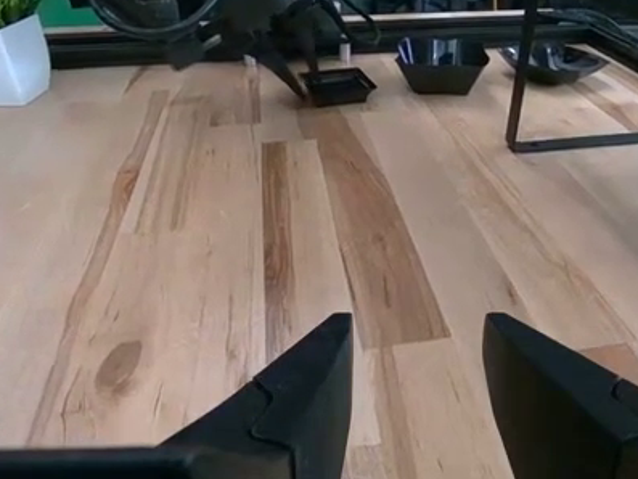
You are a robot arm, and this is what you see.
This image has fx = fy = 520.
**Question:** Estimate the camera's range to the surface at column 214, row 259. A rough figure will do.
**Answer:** The depth is 31 cm.

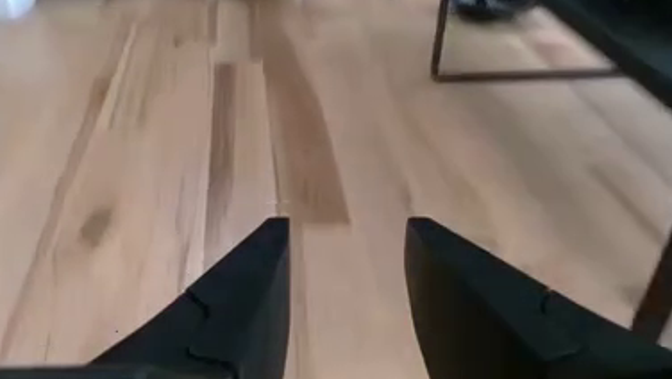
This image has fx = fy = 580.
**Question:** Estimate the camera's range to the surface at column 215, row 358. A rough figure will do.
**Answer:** The depth is 6 cm.

